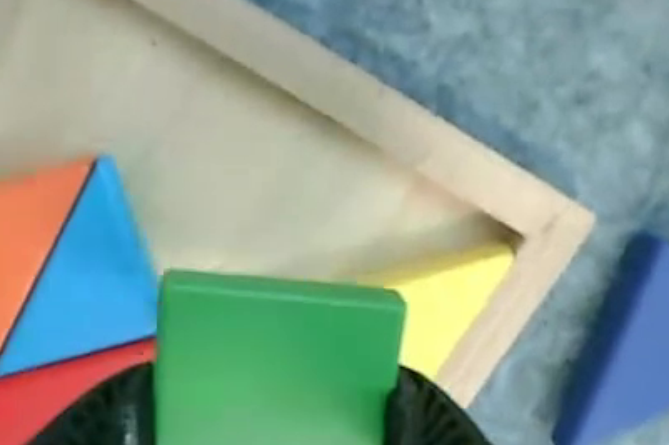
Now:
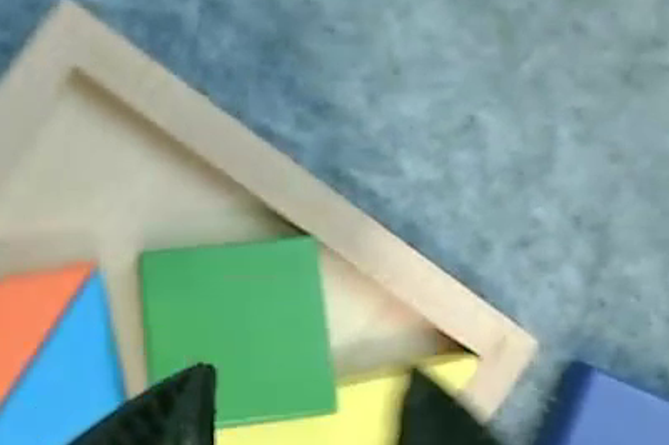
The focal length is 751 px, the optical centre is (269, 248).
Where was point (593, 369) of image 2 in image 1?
[662, 243]
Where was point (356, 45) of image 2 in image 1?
out of view
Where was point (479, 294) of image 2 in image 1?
[526, 162]
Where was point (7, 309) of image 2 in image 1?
[8, 216]
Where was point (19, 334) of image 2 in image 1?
[23, 241]
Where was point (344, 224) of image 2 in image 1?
[359, 98]
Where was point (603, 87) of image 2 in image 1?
out of view
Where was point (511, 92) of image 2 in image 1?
out of view
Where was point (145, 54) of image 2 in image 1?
out of view
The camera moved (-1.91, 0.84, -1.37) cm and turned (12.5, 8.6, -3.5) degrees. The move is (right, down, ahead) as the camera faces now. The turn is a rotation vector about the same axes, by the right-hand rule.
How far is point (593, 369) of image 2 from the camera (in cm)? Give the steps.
Same point in image 1: (662, 243)
Lens distortion: small
With the camera's turn undone = (662, 243) rotated by (-12.5, -8.6, 3.5) degrees = (530, 424)
Parallax in x = 530 − 593 = -63 px
Pixels from centre = 530 − 269 = 261 px
Depth = (focal length × move right − pixels from centre × move ahead) / parallax = (751 × (-1.91) − 261 × (-1.37)) / (-63) = (-1434.41 − (-357.57)) / (-63) = -1076.84 / (-63) = 17.1 cm
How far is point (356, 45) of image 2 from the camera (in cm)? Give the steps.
Same point in image 1: out of view, so can't triangulate
Depth by eye ≈ 16.1 cm
